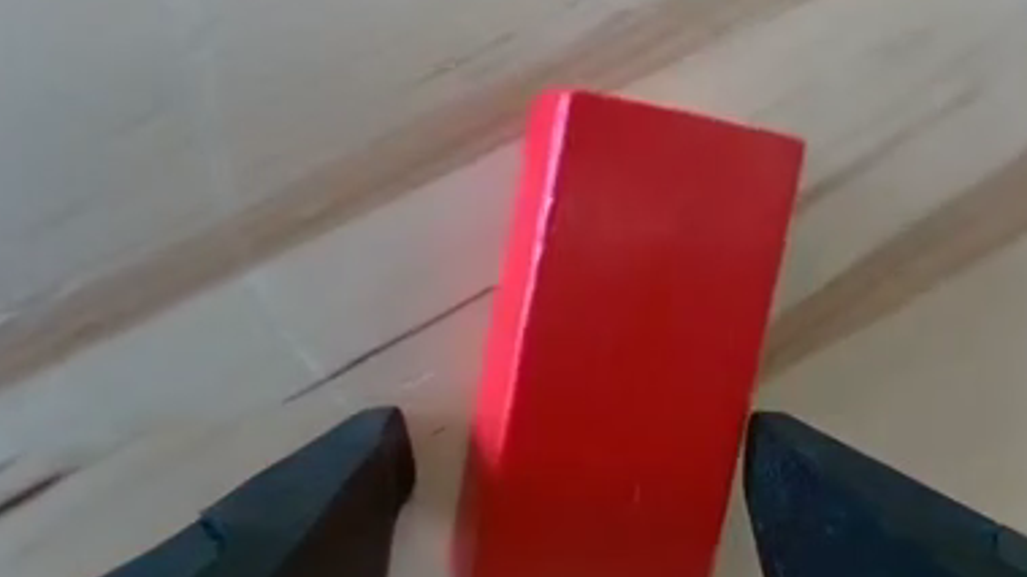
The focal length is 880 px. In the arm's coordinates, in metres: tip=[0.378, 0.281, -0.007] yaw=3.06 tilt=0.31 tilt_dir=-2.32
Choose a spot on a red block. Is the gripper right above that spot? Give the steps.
Red block: at (657, 185)
Where the gripper would land: (585, 456)
Offset right in the image ≈ 0.003 m
Offset up in the image ≈ 0.033 m
Image right, in the arm's axes = (cos(yaw), sin(yaw)) = (cos(3.06), sin(3.06)) = (-0.997, 0.082)
Image up, in the arm's axes = (-sin(yaw), cos(yaw)) = (-0.082, -0.997)
Move = offset right * image right + offset up * image up = 0.003 * (-0.997, 0.082) + 0.033 * (-0.082, -0.997) = (-0.006, -0.033) m
Goal = tip + move = (0.378, 0.281) + (-0.006, -0.033) = (0.372, 0.248) m
Length of the move = sqrt((-0.006)^2 + (-0.033)^2) = 0.034 m
Lined up (within 0.02 m)? 0.034 >= 0.02, so no
